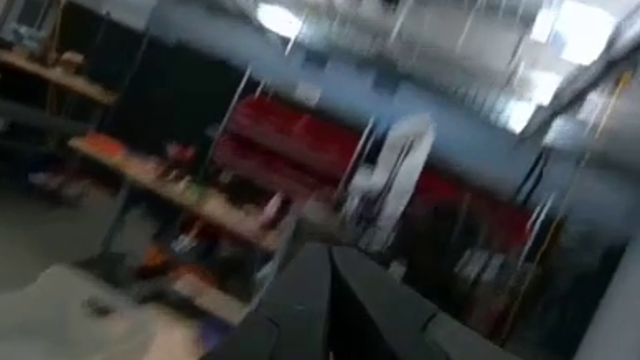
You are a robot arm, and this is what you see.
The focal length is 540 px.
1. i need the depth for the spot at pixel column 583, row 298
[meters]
3.81 m
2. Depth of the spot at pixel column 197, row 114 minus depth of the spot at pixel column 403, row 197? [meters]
1.66 m
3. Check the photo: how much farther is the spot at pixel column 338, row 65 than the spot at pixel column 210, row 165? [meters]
0.61 m
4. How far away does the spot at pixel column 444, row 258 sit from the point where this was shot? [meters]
0.61 m
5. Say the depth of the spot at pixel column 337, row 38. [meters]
4.32 m
